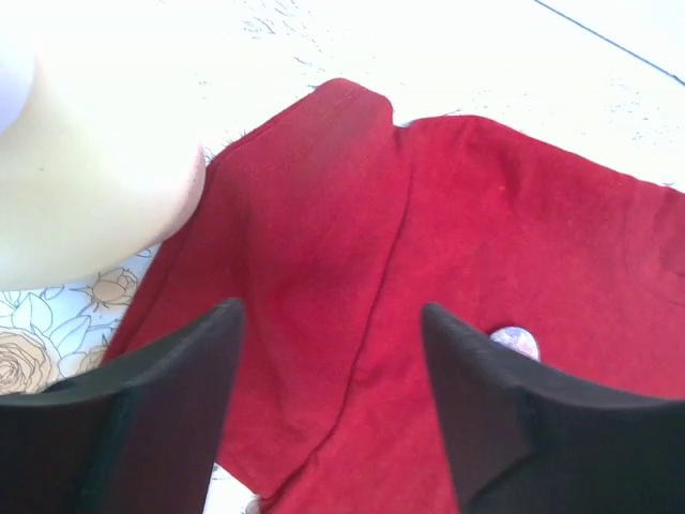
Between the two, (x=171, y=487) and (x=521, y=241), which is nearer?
(x=171, y=487)

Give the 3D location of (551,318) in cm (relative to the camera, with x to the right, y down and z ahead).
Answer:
(13.3, 3.5, 25.4)

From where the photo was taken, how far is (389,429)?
0.753 ft

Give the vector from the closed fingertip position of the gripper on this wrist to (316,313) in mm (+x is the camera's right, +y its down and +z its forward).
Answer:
(-8, 8, 60)

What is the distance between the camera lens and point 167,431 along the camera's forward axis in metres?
0.086

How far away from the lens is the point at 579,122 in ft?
0.821

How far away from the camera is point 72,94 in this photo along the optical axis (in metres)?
0.069

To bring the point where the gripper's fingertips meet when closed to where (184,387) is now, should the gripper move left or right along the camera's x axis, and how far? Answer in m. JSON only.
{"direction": "left", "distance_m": 0.033}

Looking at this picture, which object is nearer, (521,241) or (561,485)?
(561,485)

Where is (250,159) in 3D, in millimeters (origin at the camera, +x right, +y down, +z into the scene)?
(-39, -47, 196)

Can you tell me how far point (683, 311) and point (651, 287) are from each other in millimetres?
37

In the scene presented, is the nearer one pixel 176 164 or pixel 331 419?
pixel 176 164

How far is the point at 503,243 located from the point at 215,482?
20.0cm

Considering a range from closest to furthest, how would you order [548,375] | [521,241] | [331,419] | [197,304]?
[548,375]
[197,304]
[331,419]
[521,241]

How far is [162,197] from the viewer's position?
0.094 meters

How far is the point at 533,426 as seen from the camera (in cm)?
6.8

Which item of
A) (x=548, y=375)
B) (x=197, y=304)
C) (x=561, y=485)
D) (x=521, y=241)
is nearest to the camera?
(x=561, y=485)

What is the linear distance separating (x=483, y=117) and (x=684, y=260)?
179 millimetres

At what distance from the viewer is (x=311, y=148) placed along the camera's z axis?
0.203 meters

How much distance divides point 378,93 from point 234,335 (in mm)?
143

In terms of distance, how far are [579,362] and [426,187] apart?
154mm

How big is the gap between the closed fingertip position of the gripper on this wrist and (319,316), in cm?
6.2

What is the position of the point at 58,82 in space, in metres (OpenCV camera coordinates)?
(-0.044, -0.029, 0.067)

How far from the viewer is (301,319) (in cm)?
20.8

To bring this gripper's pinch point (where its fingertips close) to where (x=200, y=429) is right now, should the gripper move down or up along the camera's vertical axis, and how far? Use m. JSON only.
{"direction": "down", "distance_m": 0.026}

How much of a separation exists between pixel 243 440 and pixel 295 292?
7.8 centimetres

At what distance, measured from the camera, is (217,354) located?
0.402 ft
